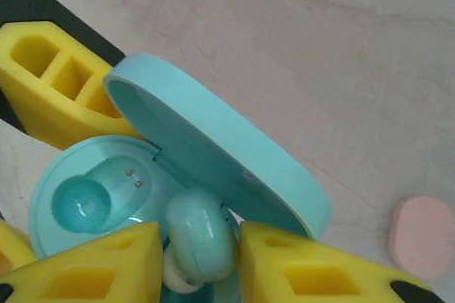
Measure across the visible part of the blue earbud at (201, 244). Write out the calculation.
Actual span ≈ 2.1 cm
Endpoints: (201, 189), (201, 286)
Apparent span = 286 - 189 = 97 px
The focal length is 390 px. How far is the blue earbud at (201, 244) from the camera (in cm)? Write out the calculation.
Depth = focal length * actual span / apparent span = 390 * 2.1 / 97 = 8.4 cm
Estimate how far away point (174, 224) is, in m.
0.087
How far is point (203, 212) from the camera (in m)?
0.087
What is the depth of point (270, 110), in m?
0.358
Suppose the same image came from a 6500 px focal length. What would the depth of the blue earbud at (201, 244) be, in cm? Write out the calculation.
Depth = focal length * actual span / apparent span = 6500 * 2.1 / 97 = 140.7 cm
